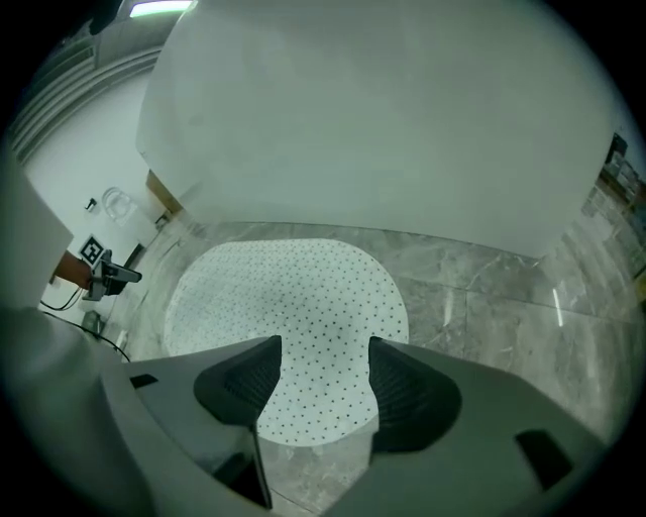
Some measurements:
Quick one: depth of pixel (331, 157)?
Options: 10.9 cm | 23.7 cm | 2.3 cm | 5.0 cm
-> 23.7 cm
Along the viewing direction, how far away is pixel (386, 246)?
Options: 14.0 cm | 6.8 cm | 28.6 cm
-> 28.6 cm
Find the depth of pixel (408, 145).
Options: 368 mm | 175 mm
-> 175 mm
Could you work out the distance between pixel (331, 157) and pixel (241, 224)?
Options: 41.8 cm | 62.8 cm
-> 41.8 cm
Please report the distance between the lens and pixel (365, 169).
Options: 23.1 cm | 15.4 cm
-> 23.1 cm
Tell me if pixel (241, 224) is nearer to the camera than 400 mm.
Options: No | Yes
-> No
